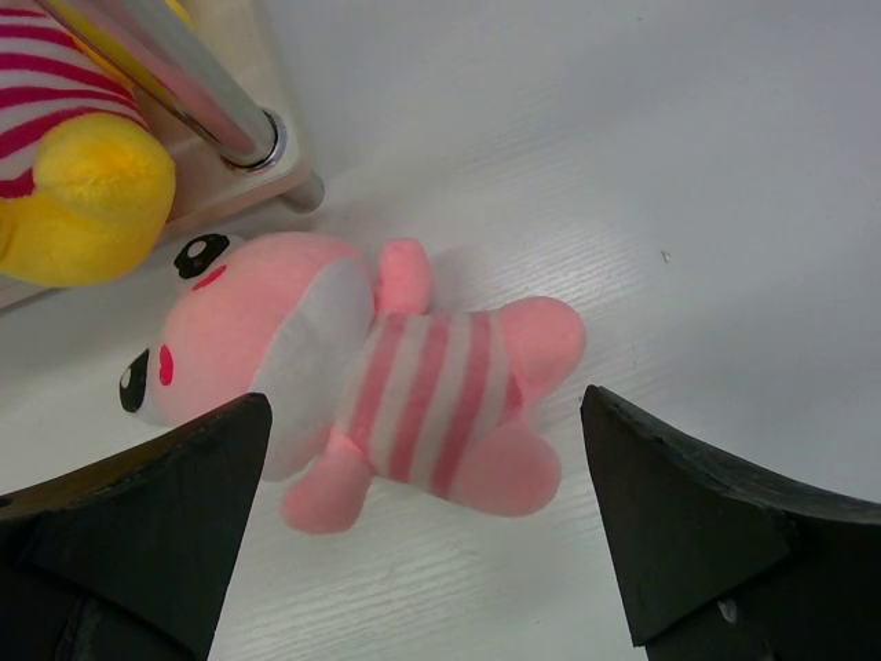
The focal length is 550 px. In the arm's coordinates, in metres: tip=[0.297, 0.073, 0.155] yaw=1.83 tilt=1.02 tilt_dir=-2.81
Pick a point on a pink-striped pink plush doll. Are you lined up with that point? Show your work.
Pink-striped pink plush doll: pixel (387, 389)
Going straight down, the gripper lands at: (450, 406)
Error right in the image ≈ -0.024 m
Error up in the image ≈ 0.007 m
Image right, in the arm's axes = (cos(yaw), sin(yaw)) = (cos(1.83), sin(1.83)) = (-0.256, 0.967)
Image up, in the arm's axes = (-sin(yaw), cos(yaw)) = (-0.967, -0.256)
Move = error right × image right + error up × image up = -0.024 × (-0.256, 0.967) + 0.007 × (-0.967, -0.256) = (-0.001, -0.025) m
Goal = tip + move = (0.297, 0.073) + (-0.001, -0.025) = (0.296, 0.048) m
Length of the move = √((-0.001)² + (-0.025)²) = 0.025 m
Lined up (within 0.02 m)? 0.025 ≥ 0.02, so no
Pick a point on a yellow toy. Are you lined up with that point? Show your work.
Yellow toy: pixel (87, 179)
Going straight down, the gripper lands at: (450, 406)
Error right in the image ≈ -0.097 m
Error up in the image ≈ 0.066 m
Image right, in the arm's axes = (cos(yaw), sin(yaw)) = (cos(1.83), sin(1.83)) = (-0.256, 0.967)
Image up, in the arm's axes = (-sin(yaw), cos(yaw)) = (-0.967, -0.256)
Move = error right × image right + error up × image up = -0.097 × (-0.256, 0.967) + 0.066 × (-0.967, -0.256) = (-0.039, -0.111) m
Goal = tip + move = (0.297, 0.073) + (-0.039, -0.111) = (0.258, -0.038) m
Length of the move = √((-0.039)² + (-0.111)²) = 0.118 m
Lined up (within 0.02 m)? 0.118 ≥ 0.02, so no
